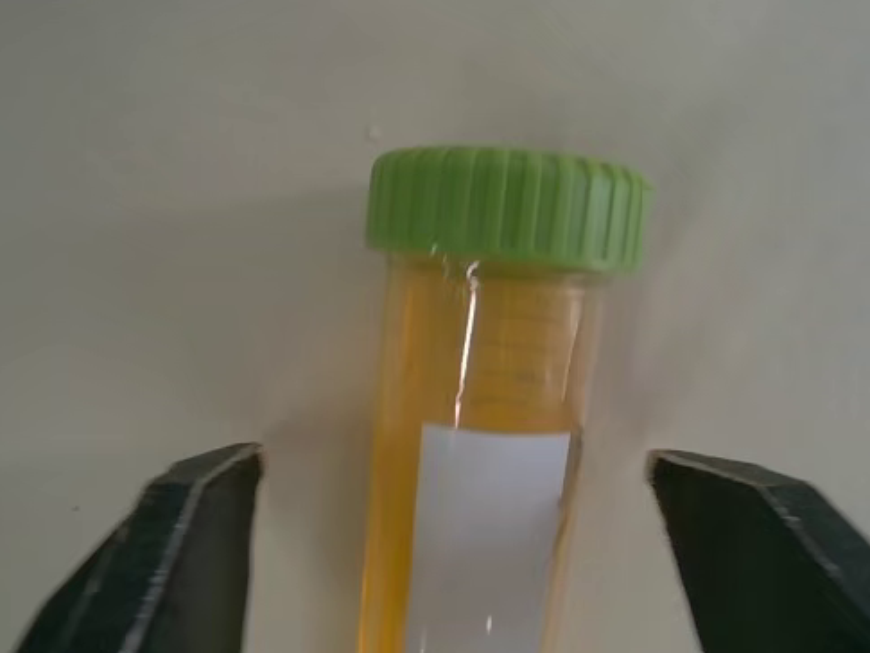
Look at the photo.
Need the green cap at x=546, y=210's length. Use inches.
1.3 inches.
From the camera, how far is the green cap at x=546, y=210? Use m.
0.082 meters.
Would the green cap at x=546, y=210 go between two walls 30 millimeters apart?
Yes.
